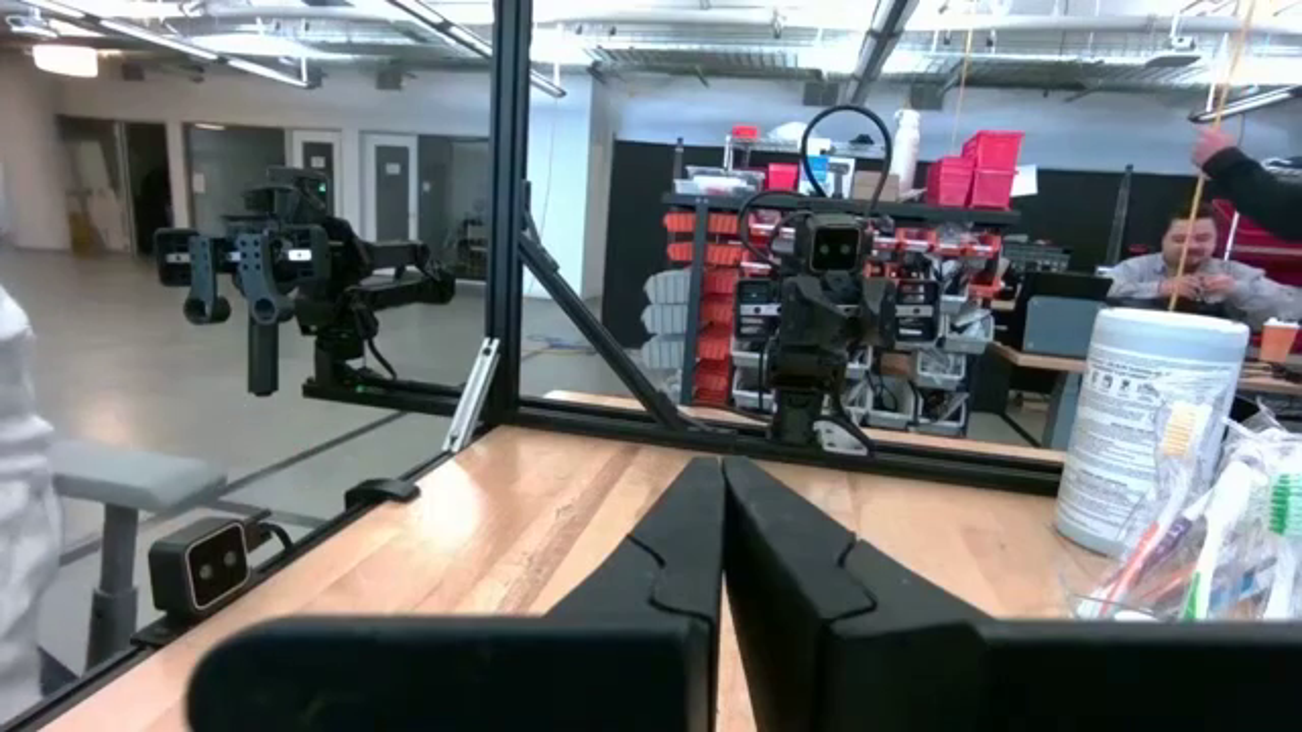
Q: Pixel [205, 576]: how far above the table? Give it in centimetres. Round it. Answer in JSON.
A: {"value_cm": 3}
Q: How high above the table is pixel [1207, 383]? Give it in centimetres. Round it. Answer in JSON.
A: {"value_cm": 17}
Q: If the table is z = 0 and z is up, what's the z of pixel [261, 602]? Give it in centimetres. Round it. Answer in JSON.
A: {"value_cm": 0}
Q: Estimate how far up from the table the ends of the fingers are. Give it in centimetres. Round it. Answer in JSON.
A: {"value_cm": 23}
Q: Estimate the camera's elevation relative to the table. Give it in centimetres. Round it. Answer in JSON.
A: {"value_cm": 27}
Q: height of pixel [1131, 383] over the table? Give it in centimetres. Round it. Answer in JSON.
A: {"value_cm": 16}
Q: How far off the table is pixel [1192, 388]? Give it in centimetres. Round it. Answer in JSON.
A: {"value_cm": 16}
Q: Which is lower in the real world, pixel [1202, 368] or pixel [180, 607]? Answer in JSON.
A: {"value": "pixel [180, 607]"}
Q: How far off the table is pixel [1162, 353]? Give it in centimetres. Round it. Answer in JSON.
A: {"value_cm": 19}
